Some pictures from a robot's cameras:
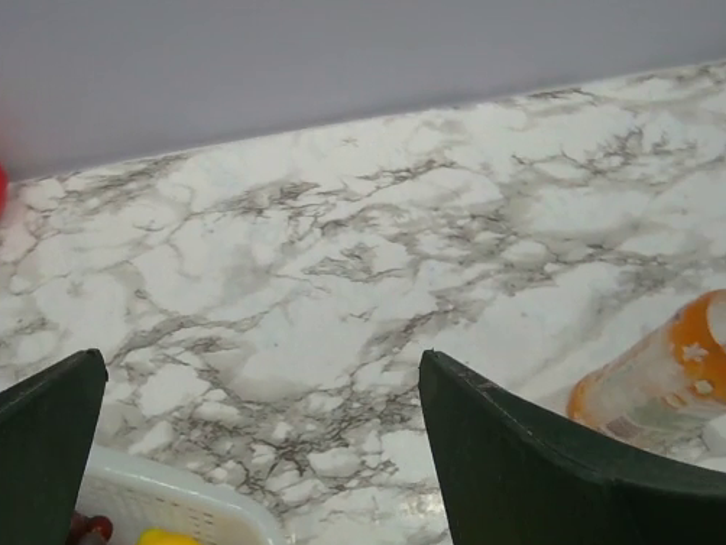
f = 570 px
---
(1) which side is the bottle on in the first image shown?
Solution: Right.
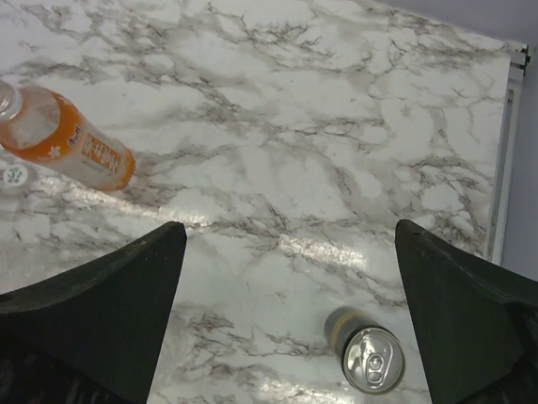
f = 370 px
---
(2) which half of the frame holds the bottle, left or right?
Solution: Left.
